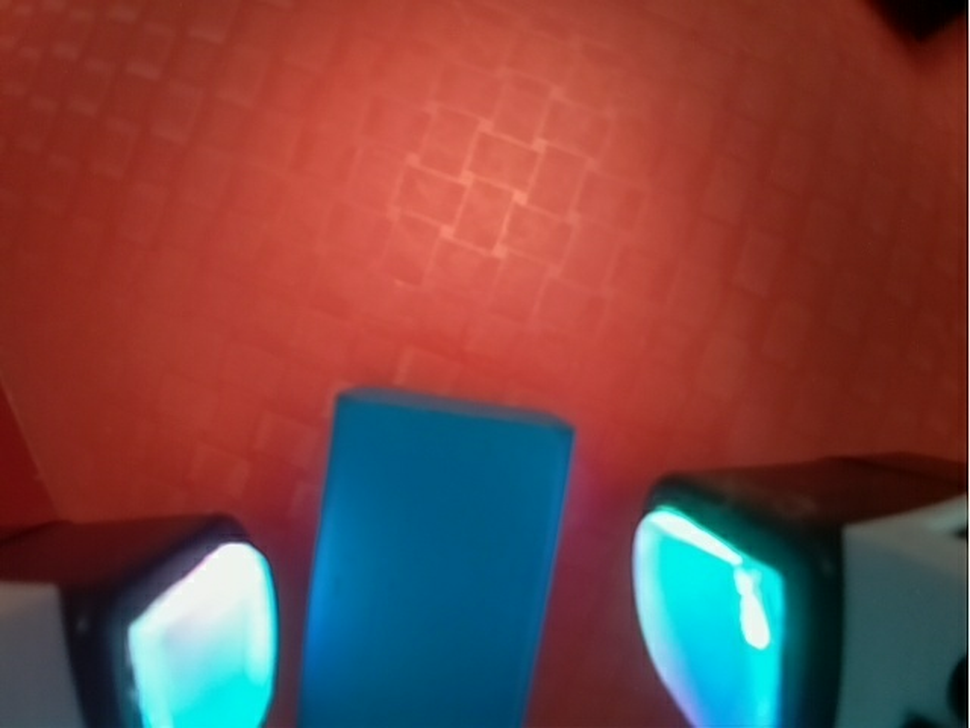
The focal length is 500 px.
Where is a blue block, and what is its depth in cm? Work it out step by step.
Position in the image: (431, 561)
Opposite edges: (314, 554), (551, 588)
Span in pixels = sqrt((551 - 314)**2 + (588 - 554)**2) = 239 px
Real span ~ 3.3 cm
Distance from the camera = focal length * real span / span in pixels = 500 * 3.3 / 239 = 6.9 cm
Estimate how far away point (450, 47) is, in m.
0.084
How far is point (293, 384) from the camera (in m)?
0.085
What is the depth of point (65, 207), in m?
0.084
